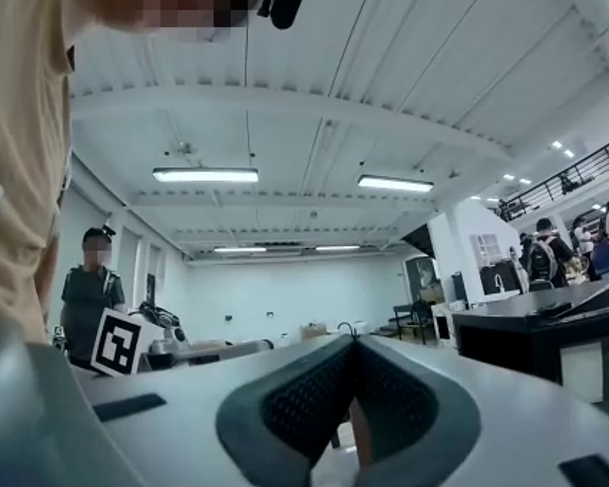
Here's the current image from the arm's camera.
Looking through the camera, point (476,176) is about 277 centimeters away.
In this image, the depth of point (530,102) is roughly 129 centimeters.
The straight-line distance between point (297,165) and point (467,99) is 221 centimeters.
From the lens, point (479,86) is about 134 centimeters away.
